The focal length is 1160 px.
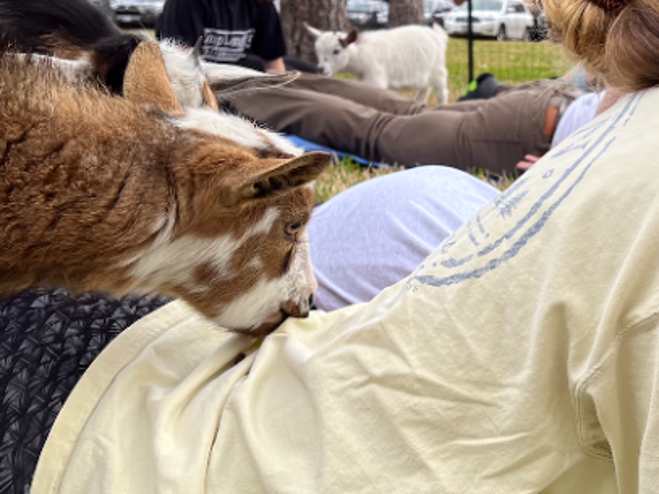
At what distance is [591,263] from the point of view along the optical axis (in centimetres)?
159

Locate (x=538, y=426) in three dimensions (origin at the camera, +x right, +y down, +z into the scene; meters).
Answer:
(0.31, 0.27, 1.72)

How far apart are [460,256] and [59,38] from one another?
109cm

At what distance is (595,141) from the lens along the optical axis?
69.4 inches

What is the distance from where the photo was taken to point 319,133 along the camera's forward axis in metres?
7.67

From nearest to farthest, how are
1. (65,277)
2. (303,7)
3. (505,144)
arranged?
(65,277), (505,144), (303,7)

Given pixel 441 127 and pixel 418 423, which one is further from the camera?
pixel 441 127

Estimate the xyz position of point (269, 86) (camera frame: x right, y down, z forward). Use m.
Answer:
(-0.36, -1.00, 7.32)

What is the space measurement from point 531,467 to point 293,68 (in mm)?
8455

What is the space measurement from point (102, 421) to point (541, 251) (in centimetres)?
89

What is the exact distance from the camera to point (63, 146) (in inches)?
89.5

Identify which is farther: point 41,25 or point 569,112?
point 569,112

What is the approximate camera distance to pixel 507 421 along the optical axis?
1736 millimetres

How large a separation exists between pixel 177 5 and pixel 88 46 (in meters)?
6.43

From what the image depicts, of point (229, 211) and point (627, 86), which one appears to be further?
point (229, 211)

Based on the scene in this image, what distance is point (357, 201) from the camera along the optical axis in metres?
3.75

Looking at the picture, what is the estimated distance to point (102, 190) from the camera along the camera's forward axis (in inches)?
92.5

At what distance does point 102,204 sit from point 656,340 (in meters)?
1.24

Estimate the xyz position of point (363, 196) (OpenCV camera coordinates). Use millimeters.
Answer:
(112, -162, 3758)

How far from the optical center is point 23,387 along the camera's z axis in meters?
2.29

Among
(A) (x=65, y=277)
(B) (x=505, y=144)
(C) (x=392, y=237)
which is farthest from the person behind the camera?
(B) (x=505, y=144)

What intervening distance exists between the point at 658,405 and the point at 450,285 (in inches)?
18.3

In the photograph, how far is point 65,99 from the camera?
2.31 m
